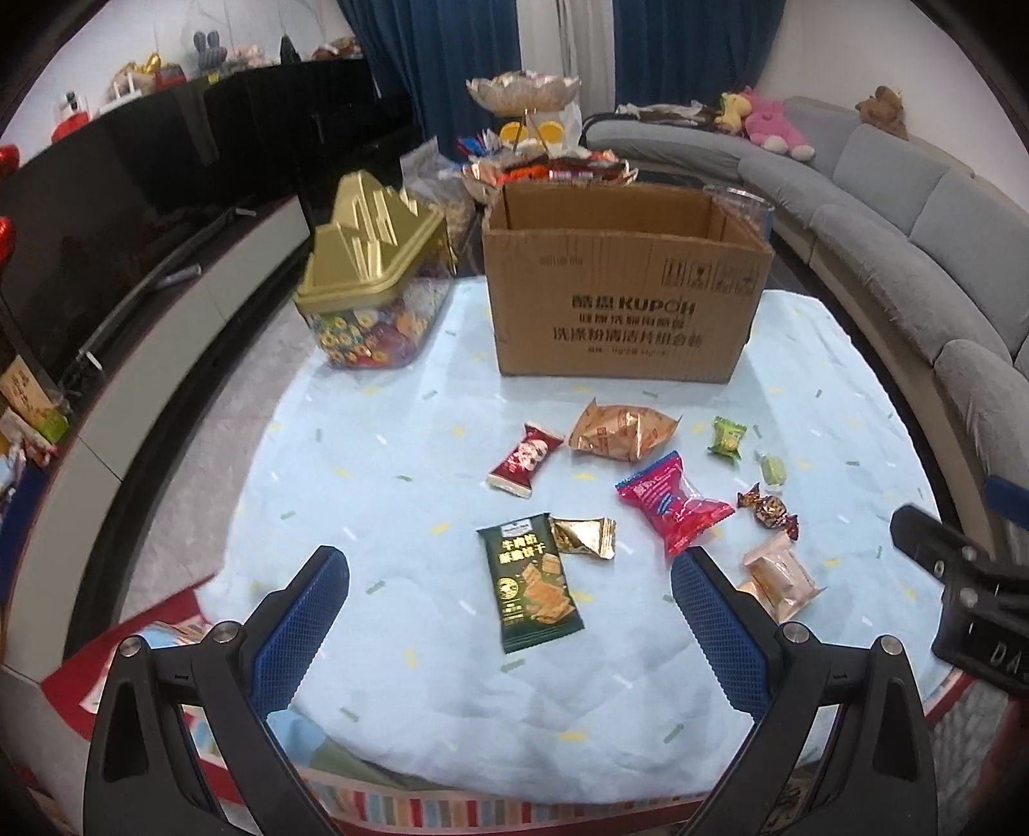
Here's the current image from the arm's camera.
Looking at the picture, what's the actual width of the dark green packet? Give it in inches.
approximately 1.8 inches
